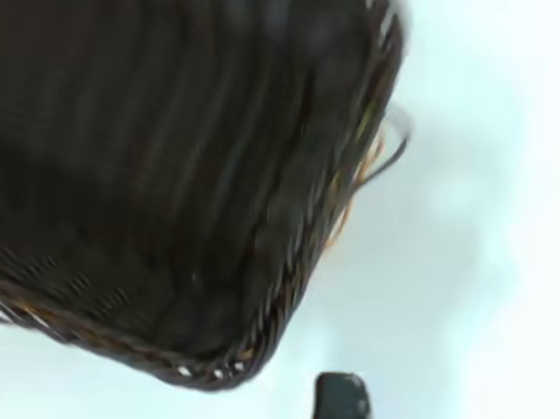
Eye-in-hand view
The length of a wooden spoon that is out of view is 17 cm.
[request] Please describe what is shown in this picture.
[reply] The picture is a blurry view of a dark woven basket on a pale surface, with a small dark object at the bottom edge that may be part of the gripper.
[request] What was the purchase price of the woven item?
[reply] The photo cannot show its price.
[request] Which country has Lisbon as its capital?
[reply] Portugal
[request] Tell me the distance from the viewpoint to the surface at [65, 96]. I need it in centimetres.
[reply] 47.5 centimetres.
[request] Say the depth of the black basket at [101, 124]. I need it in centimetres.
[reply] 47.6 centimetres.
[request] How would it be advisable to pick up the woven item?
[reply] Grip it gently by its rim.
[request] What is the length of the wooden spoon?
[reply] The wooden spoon is 17 cm long.
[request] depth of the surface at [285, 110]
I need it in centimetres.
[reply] 47.6 centimetres.
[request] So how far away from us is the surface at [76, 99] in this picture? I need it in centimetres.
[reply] 47.6 centimetres.
